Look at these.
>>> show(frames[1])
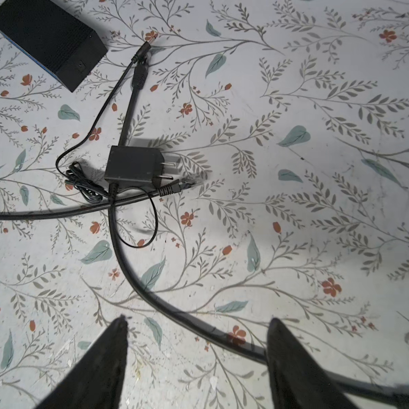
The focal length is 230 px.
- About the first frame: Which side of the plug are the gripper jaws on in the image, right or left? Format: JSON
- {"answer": "right"}
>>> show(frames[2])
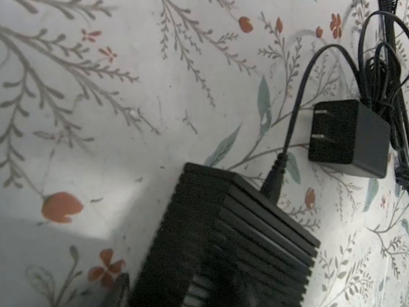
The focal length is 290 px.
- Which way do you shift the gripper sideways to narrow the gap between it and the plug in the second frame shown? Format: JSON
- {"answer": "right"}
